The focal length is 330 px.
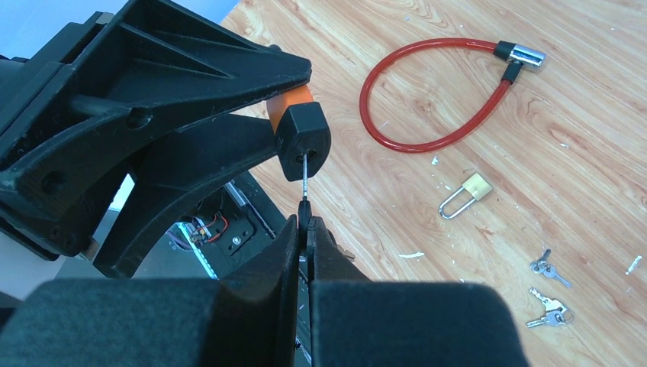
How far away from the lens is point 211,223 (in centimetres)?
55.9

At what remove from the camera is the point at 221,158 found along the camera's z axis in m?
0.178

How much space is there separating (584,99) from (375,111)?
27.1cm

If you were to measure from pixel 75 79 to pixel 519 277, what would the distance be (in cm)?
47.8

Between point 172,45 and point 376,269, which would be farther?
point 376,269

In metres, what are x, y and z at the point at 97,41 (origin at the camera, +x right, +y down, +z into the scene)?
(-0.082, -0.051, 0.119)

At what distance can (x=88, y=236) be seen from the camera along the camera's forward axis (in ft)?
0.460

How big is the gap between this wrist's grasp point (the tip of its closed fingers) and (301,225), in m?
0.015

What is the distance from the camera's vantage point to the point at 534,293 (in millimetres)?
405

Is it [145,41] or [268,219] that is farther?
[268,219]

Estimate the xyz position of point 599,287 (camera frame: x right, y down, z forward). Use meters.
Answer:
(0.331, 0.125, 0.386)

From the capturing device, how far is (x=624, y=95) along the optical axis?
15.96 inches

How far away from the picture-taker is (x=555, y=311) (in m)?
0.390

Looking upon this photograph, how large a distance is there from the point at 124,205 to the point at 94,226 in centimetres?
2.0

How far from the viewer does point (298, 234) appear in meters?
0.123

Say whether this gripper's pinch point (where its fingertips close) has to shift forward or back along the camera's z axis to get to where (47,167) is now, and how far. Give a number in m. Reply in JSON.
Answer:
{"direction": "back", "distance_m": 0.053}

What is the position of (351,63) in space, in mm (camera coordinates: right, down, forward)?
(50, -191, 533)

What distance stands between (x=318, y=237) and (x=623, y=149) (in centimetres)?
47.1

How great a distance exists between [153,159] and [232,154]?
0.133ft

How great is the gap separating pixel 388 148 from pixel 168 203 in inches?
14.94

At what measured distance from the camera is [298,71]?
15.2cm

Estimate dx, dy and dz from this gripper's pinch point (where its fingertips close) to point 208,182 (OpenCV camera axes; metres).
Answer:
(-0.052, -0.019, 0.021)

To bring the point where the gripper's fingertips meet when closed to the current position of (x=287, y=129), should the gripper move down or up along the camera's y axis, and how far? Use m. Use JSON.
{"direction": "up", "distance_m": 0.043}

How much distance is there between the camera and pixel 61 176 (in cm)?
10.3

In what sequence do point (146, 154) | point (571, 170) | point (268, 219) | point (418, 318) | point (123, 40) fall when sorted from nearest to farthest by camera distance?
point (418, 318), point (123, 40), point (146, 154), point (571, 170), point (268, 219)

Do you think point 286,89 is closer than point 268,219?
Yes

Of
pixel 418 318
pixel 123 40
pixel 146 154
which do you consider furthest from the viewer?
pixel 146 154
